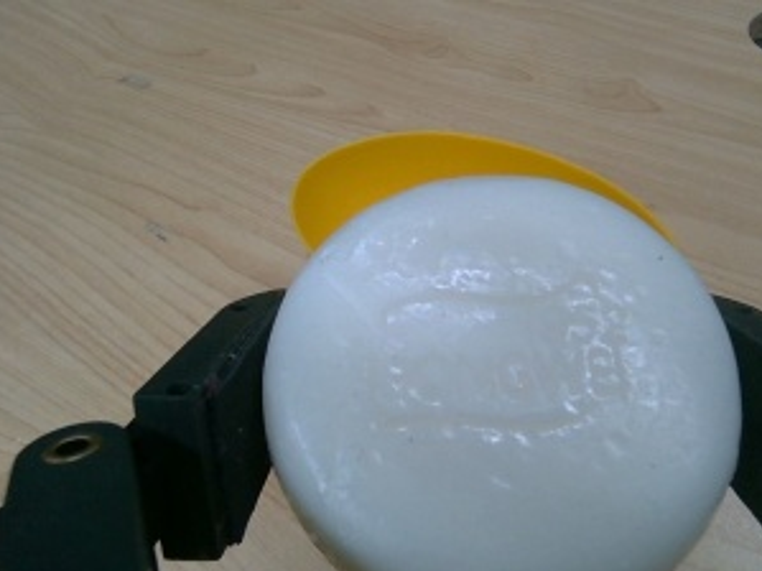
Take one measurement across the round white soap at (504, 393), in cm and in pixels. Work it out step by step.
Physical size ≈ 6.2 cm
Edge pixels: (263, 393), (737, 393)
Size in pixels = 737 - 263 = 474 px
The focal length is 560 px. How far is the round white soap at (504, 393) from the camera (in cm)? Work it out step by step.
Distance from the camera = focal length × physical size / size in pixels = 560 × 6.2 / 474 = 7.3 cm
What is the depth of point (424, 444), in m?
0.066
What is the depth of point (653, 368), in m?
0.069
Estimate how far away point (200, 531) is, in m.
0.068
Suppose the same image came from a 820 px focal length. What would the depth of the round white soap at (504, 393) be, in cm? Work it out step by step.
Distance from the camera = focal length × physical size / size in pixels = 820 × 6.2 / 474 = 10.7 cm
